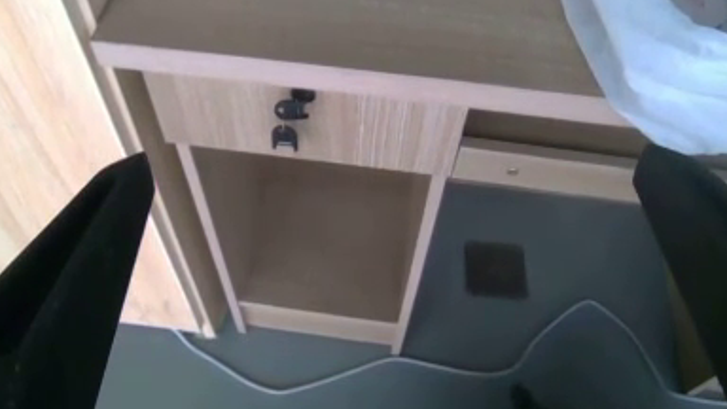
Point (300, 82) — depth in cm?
50.4 cm

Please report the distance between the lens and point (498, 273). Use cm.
118.0 cm

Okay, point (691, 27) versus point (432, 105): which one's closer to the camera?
point (691, 27)

